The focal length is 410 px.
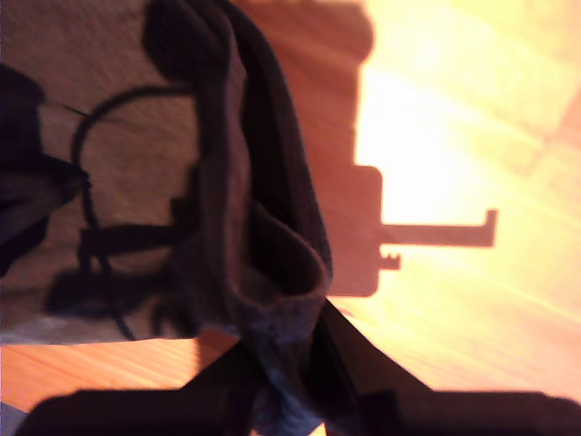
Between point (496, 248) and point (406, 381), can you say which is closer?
point (406, 381)

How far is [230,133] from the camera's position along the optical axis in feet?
0.581

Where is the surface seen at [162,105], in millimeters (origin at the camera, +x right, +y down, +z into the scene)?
(-59, -50, 184)

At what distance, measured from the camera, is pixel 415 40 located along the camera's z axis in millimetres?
174

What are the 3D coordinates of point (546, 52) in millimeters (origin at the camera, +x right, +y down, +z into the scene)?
(103, -68, 171)

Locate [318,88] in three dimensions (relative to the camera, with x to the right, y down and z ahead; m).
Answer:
(0.010, -0.057, 0.183)

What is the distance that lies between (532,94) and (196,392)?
0.181m

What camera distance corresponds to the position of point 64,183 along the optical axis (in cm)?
18.5

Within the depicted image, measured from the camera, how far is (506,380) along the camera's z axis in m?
0.210

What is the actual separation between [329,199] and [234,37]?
81mm

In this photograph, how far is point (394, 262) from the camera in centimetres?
20.0

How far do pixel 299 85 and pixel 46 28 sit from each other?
0.112 m

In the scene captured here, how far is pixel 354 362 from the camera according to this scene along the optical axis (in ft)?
0.287

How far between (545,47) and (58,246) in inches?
9.28

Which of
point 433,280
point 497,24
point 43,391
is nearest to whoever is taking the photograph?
point 497,24

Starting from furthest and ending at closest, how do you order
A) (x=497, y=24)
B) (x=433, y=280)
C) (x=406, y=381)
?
1. (x=433, y=280)
2. (x=497, y=24)
3. (x=406, y=381)

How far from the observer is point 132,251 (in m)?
0.201

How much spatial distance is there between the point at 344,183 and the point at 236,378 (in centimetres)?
12.5

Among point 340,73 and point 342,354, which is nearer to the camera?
point 342,354

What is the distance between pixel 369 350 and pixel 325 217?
108 mm

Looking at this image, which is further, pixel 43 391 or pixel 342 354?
pixel 43 391

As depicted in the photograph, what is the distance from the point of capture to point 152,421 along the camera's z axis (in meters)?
0.052

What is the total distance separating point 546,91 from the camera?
17.5cm
